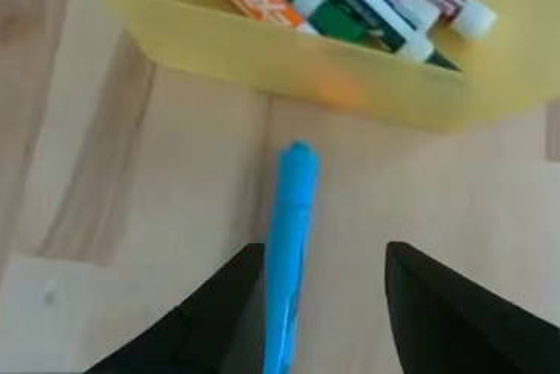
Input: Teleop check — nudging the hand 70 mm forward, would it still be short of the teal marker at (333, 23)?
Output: yep
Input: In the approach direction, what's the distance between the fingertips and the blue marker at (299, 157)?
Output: roughly 11.6 cm
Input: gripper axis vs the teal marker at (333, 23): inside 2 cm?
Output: nope
